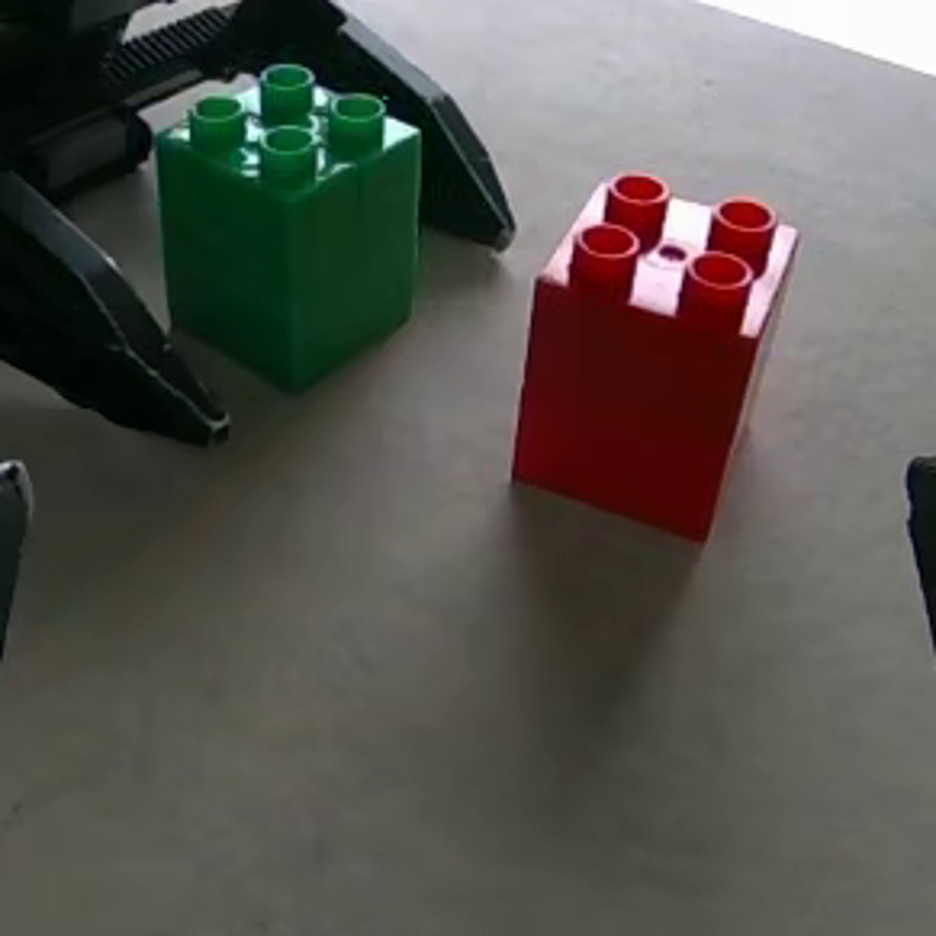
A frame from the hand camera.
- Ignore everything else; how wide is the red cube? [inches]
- 1.2 inches.
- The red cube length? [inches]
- 1.9 inches.
